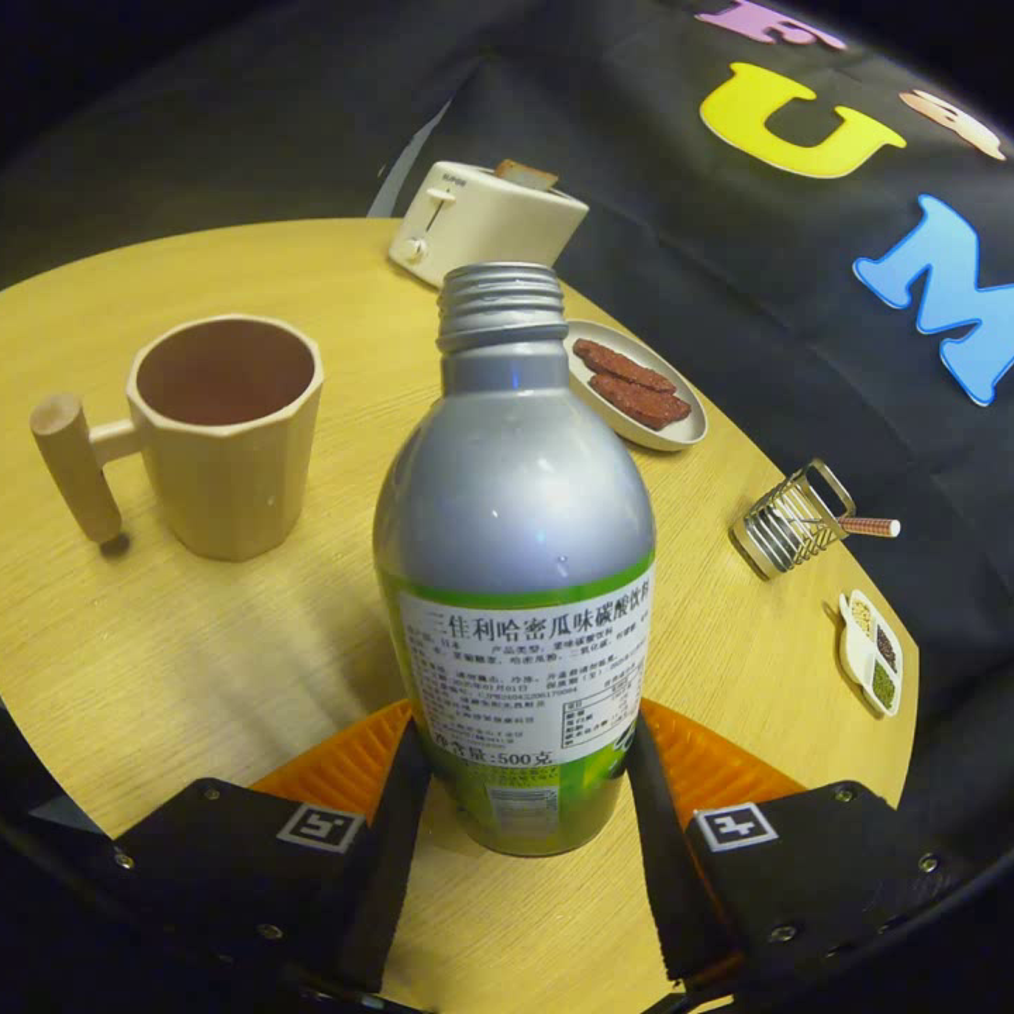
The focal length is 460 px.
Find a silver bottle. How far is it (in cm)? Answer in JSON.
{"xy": [516, 565], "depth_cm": 7.8}
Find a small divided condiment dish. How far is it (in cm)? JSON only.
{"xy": [869, 654], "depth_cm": 36.4}
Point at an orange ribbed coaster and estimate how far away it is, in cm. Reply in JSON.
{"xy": [340, 766], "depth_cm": 9.5}
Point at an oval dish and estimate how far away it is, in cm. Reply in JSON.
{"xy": [641, 389], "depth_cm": 44.4}
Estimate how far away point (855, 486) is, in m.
0.580
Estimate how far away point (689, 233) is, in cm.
52.9
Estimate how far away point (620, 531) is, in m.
0.085
